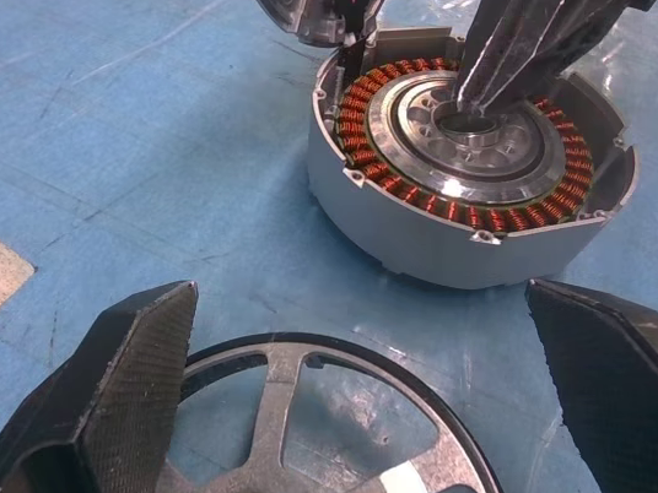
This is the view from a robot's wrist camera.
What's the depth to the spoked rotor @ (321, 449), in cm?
The depth is 11.1 cm.

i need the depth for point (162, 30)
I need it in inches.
I'd estimate 8.1 in.

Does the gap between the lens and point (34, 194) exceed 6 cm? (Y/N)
Y.

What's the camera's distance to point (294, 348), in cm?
9.8 cm or so.

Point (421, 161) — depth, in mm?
The depth is 132 mm.

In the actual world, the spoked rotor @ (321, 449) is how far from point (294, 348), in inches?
Straight line: 1.2 in.

